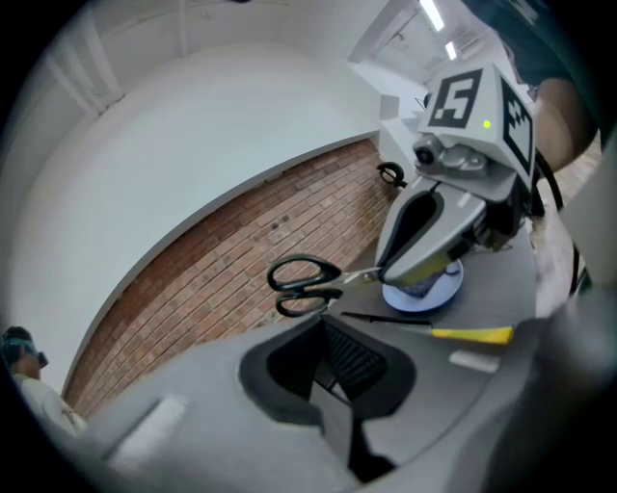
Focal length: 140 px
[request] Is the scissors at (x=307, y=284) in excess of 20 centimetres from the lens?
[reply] no
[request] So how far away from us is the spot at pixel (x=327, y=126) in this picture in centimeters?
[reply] 78.9
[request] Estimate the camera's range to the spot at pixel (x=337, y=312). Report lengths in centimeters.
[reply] 55.2
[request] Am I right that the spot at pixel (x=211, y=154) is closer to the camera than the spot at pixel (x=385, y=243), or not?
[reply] no
